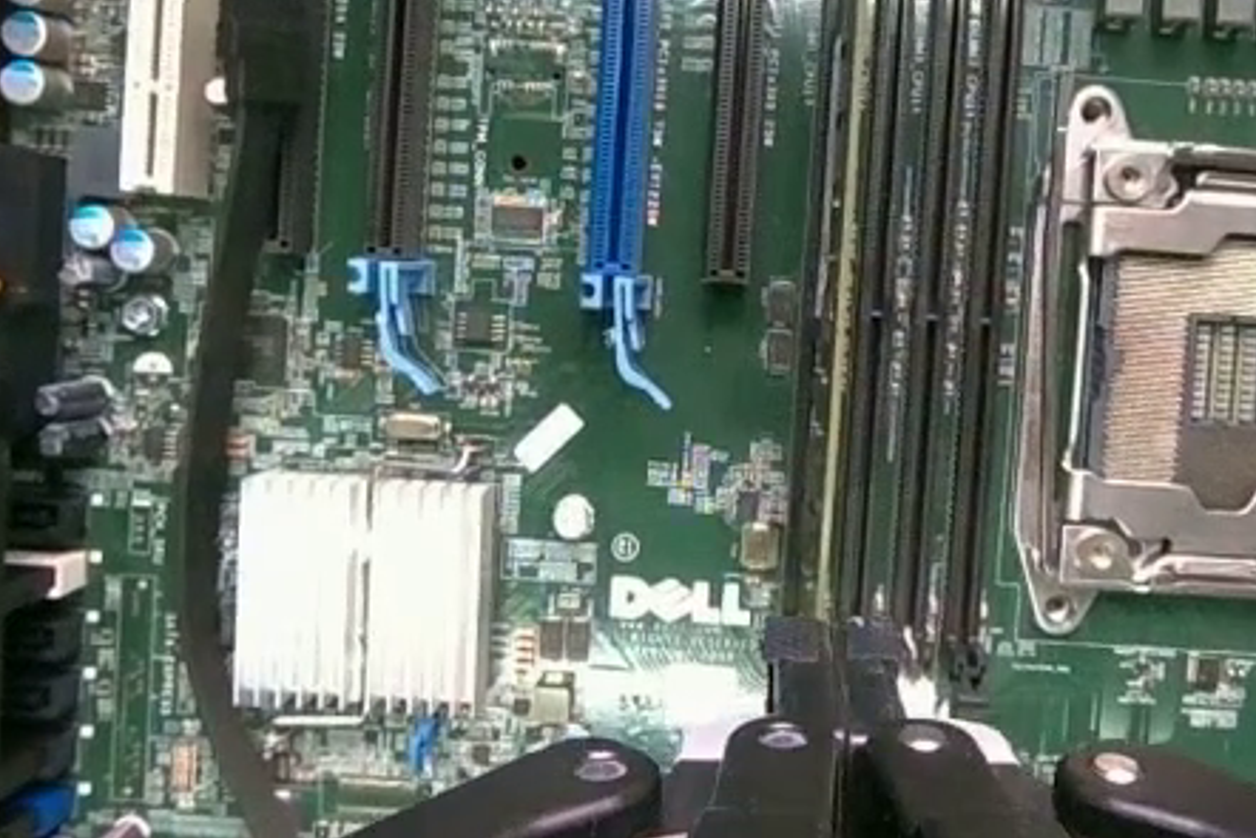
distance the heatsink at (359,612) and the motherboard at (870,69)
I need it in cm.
Around 13.7 centimeters.
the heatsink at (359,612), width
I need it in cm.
My estimate is 4.5 centimeters.
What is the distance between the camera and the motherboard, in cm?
Estimated at 20.8 centimeters.
